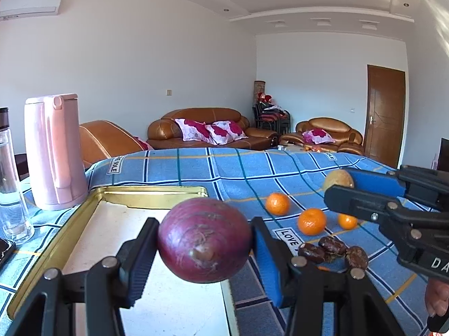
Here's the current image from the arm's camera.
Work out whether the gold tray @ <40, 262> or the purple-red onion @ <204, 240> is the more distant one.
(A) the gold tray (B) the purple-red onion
A
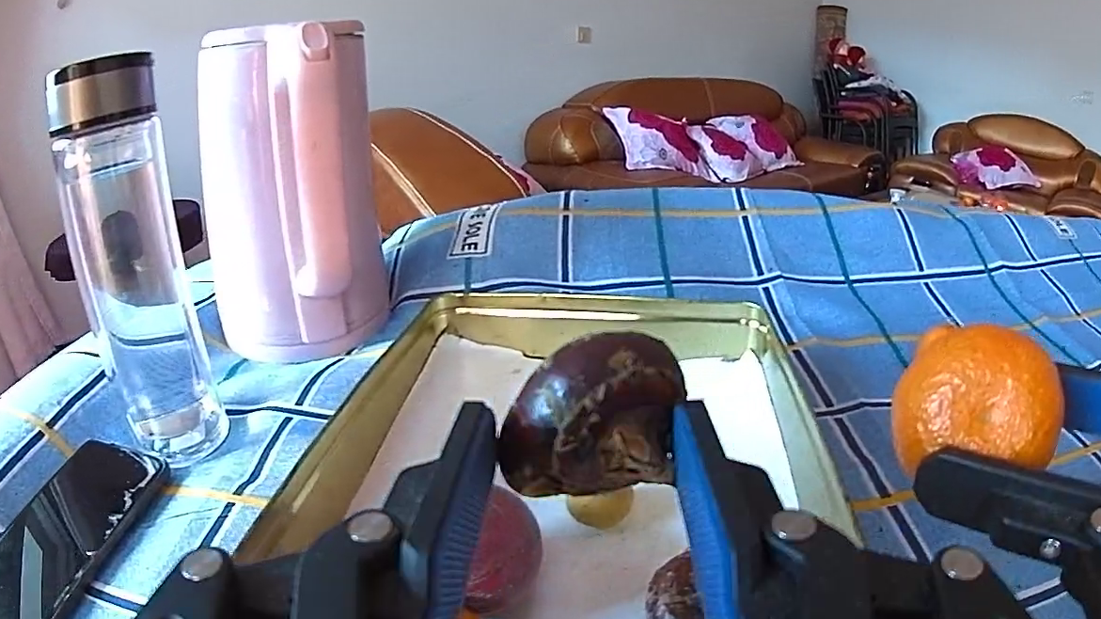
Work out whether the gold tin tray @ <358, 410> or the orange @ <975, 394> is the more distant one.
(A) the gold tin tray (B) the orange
A
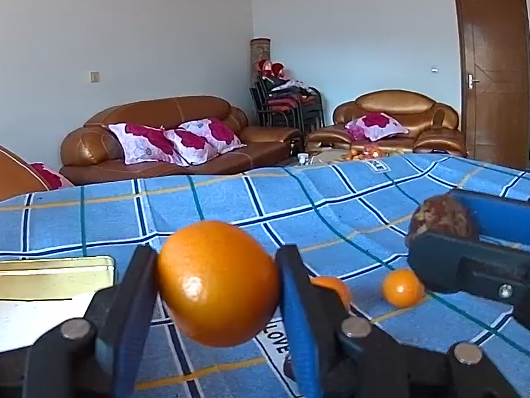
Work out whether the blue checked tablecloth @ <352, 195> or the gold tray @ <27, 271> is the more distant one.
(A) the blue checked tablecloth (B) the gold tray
A
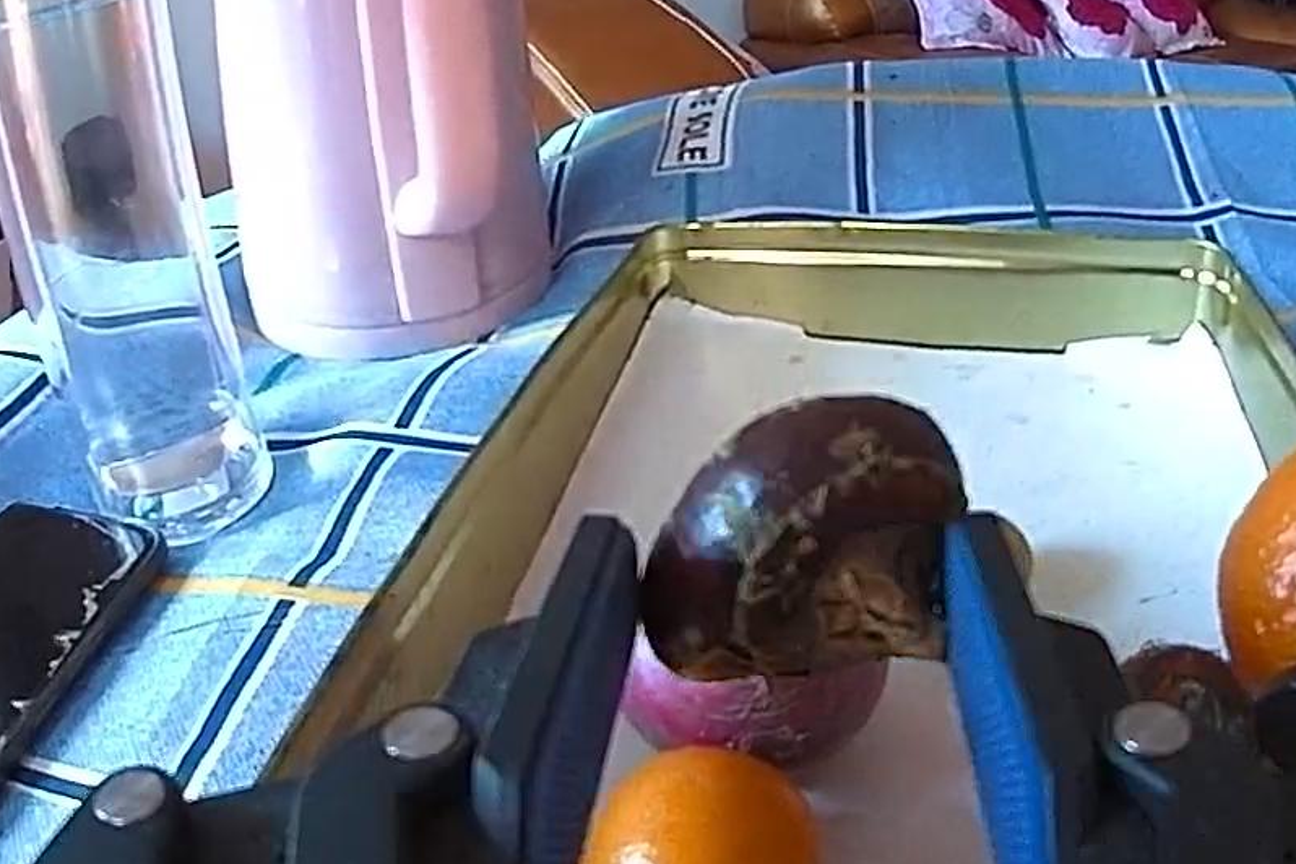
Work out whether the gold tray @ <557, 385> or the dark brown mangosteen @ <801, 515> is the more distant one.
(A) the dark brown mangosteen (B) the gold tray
B
